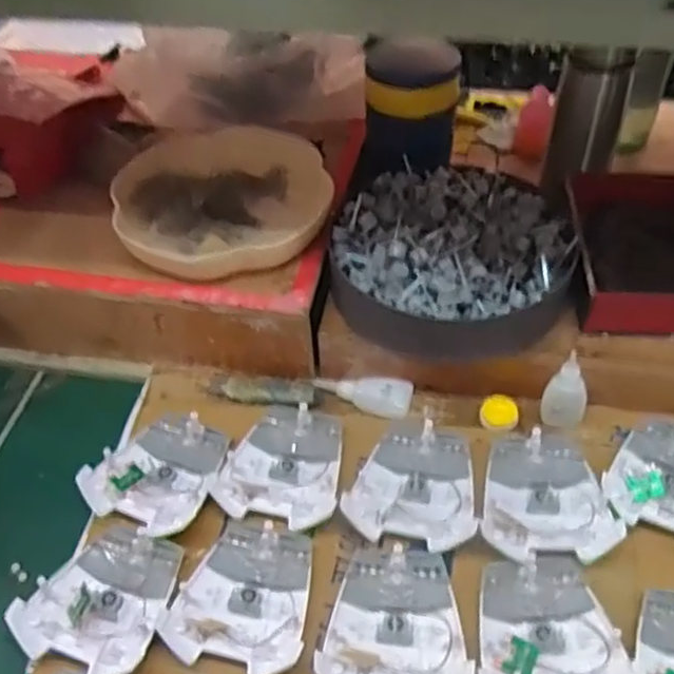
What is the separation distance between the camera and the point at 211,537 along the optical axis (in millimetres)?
544

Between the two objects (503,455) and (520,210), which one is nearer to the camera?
(503,455)

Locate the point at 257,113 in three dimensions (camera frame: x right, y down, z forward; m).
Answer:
(-0.088, -0.248, 0.827)

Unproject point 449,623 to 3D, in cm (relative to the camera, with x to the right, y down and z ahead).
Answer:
(7.8, 19.9, 47.7)

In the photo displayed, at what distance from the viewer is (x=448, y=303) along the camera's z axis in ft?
1.910

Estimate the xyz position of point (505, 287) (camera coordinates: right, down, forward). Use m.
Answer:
(0.145, -0.041, 0.617)

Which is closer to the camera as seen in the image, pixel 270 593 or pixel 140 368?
pixel 270 593

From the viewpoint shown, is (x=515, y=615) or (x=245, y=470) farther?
(x=245, y=470)

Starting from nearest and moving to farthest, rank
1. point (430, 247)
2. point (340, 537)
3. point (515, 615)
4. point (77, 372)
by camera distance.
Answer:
point (515, 615) < point (340, 537) < point (430, 247) < point (77, 372)

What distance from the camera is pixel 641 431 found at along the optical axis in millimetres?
571

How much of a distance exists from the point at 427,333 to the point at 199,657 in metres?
0.300

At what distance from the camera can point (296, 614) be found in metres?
0.479

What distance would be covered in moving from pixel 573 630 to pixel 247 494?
0.261 metres

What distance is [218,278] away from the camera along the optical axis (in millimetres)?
629

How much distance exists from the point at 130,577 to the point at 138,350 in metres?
0.224

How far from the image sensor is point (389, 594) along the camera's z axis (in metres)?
0.496

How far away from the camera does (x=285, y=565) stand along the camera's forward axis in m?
0.521

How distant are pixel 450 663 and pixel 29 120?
62.9 centimetres

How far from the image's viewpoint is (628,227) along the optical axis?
2.168 feet

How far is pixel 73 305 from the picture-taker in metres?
0.639

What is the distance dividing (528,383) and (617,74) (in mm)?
279

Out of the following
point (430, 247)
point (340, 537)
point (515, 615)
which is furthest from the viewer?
point (430, 247)

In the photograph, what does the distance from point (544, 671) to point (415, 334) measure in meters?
0.269
